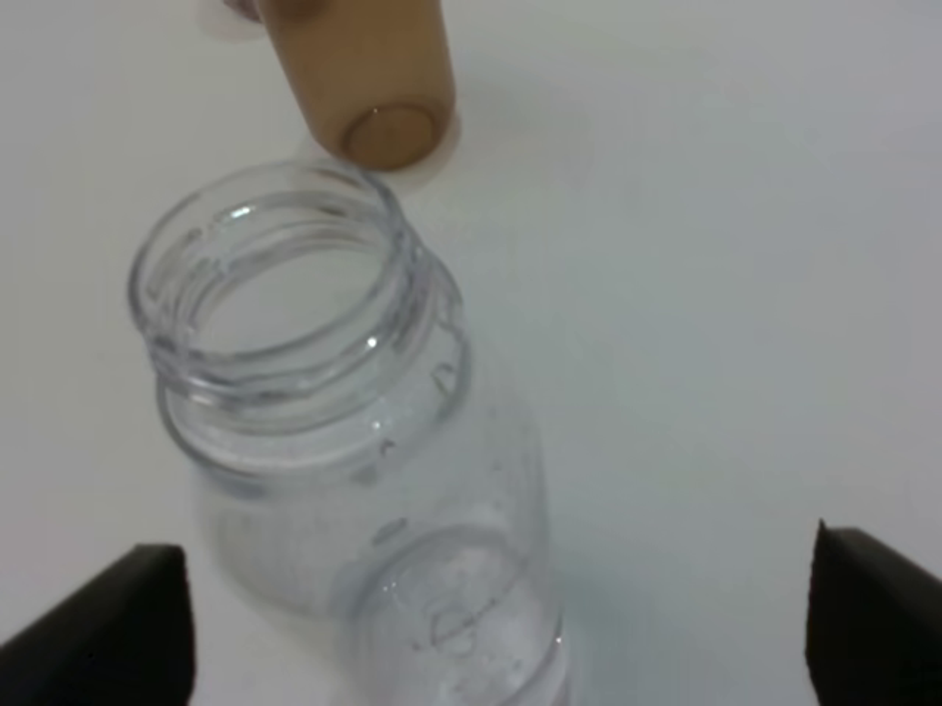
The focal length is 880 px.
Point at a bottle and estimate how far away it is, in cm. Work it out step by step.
Pixel: (404, 544)
Edges: (200, 512), (515, 395)
Span in pixels = √((515 - 200)² + (512 - 395)²) = 336 px
Actual span ≈ 10.7 cm
Depth = focal length · actual span / span in pixels = 880 · 10.7 / 336 = 28.0 cm
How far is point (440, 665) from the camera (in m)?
0.241
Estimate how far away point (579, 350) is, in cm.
29.2
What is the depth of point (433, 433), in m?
0.283
